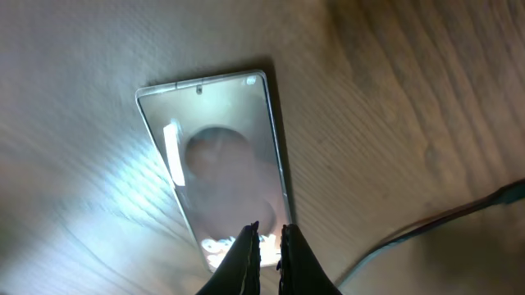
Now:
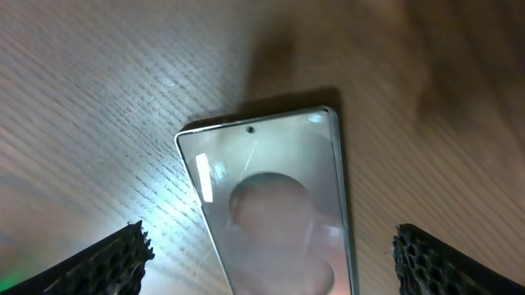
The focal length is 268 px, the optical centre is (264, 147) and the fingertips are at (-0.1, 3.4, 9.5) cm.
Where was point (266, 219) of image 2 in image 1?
[215, 166]
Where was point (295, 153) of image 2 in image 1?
[236, 110]
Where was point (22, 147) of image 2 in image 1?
out of view
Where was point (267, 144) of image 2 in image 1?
[212, 102]
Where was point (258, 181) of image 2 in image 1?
[207, 134]
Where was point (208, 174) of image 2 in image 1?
[166, 130]
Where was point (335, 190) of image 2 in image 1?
[270, 140]
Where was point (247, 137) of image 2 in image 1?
[196, 97]
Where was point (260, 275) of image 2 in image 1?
[215, 217]
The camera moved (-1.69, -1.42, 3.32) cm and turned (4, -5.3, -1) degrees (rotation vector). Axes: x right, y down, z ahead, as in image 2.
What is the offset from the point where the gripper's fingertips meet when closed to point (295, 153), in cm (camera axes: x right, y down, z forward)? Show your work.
In image 1: (236, 110)
Lens distortion: small
With the camera's turn undone = (236, 110) rotated by (-4, 5.3, 1) degrees = (261, 129)
Shift in x = 261 - 295 = -34 px
Pixels from centre = 261 - 264 = -3 px
Depth = (focal length * move right - pixels from centre * move ahead) / shift = (268 * (-1.69) - (-3) * 3.32) / (-34) = (-452.92 - (-9.96)) / (-34) = -442.96 / (-34) = 13.0 cm
Right of the camera = (x - centre x) * depth / focal length = (295 - 264) * 13.0 / 268 = 1.5 cm
Down from the camera = (y - centre y) * depth / focal length = (153 - 147) * 13.0 / 268 = 0.3 cm
Offset = (right, down, depth) - fingertips = (1.5, 0.3, 13.0) - (-0.1, 3.4, 9.5) = (1.6, -3.1, 3.5) cm
Would closing now pinch that exact spot? no
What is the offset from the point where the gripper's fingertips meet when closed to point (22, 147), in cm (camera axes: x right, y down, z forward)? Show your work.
In image 1: out of view, so can't triangulate
Depth by eye ≈ 14.8 cm
Right of the camera ≈ -13.6 cm
Down from the camera ≈ 0.0 cm
Offset = (right, down, depth) - fingertips = (-13.6, 0.0, 14.8) - (-0.1, 3.4, 9.5) = (-13.5, -3.4, 5.3) cm
Would closing now pinch that exact spot? no
